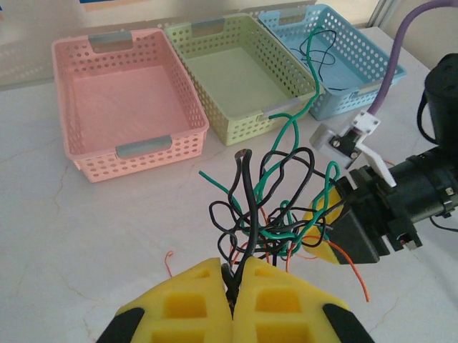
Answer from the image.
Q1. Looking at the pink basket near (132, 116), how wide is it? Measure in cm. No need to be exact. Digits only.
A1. 21

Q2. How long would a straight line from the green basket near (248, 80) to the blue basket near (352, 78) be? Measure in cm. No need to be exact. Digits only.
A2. 26

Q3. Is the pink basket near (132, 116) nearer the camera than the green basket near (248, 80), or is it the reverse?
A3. pink basket

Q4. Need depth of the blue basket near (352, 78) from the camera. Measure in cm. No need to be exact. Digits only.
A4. 68

